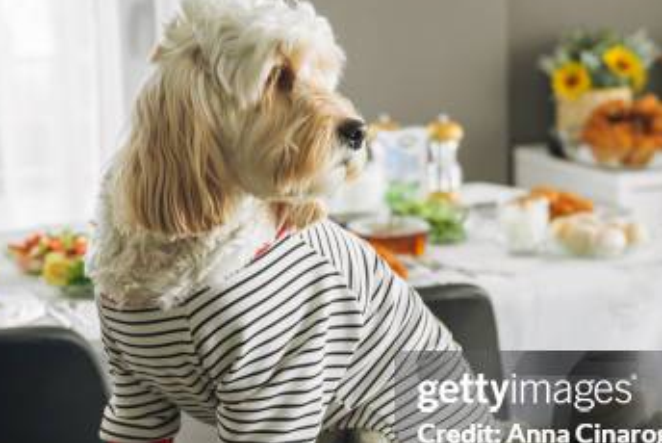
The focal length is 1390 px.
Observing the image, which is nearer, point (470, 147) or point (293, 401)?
point (293, 401)

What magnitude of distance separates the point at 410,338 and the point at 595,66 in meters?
2.74

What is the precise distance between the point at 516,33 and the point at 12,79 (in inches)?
60.7

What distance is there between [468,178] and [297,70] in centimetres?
290

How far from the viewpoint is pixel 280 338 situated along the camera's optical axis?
1314 mm

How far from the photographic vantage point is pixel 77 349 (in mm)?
1887

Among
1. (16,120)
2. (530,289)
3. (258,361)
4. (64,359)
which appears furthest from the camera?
(16,120)

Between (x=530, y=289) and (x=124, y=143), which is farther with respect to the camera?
(x=530, y=289)

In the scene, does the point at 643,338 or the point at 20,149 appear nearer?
the point at 643,338

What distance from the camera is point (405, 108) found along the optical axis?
13.5 feet

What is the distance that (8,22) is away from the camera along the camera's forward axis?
378 centimetres

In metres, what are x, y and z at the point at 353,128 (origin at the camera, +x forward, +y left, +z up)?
(1.39, -0.02, 0.09)

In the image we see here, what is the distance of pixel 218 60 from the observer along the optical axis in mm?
1324

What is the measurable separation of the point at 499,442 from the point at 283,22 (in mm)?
503

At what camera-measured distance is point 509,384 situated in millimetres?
1791

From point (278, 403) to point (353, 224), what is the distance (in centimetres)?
144

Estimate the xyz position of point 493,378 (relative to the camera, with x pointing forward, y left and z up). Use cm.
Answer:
(189, -22, -21)

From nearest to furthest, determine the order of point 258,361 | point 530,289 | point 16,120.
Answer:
point 258,361
point 530,289
point 16,120

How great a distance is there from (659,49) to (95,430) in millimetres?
2939

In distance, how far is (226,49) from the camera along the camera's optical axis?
4.34 ft

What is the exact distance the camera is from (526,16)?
14.2 ft

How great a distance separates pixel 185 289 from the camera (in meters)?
1.33

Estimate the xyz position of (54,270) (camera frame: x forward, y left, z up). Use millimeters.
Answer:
(2512, 501, -89)
